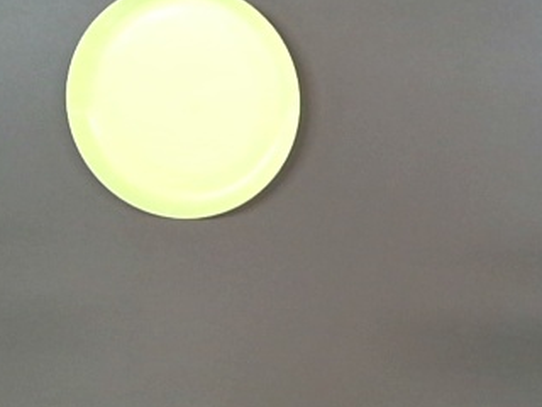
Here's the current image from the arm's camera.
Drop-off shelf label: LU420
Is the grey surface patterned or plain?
It looks plain, with no obvious pattern.
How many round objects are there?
Just one.
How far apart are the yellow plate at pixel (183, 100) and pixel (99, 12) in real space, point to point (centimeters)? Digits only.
9.7
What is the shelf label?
LU420
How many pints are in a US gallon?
8 pints
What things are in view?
A pale yellow-green plate on a grey surface.
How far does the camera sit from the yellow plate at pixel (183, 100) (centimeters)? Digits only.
53.3
